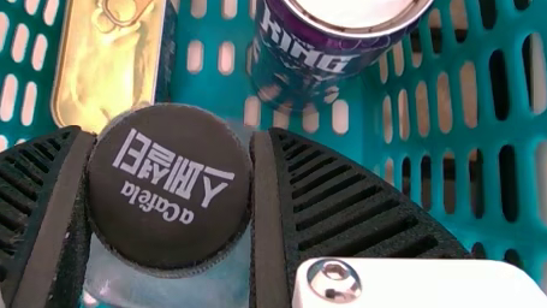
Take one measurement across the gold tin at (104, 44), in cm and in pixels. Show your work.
True size ≈ 5.5 cm
Opposite edges: (61, 38), (159, 52)
Size in pixels = √((159 - 61)² + (52 - 38)²) = 99 px
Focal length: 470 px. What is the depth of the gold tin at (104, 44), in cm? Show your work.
Depth = focal length × true size / size in pixels = 470 × 5.5 / 99 = 26.1 cm
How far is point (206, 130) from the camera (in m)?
0.110
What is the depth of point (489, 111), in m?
0.167
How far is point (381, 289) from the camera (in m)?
0.066
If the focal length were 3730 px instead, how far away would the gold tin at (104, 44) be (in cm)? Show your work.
Depth = focal length × true size / size in pixels = 3730 × 5.5 / 99 = 207.2 cm
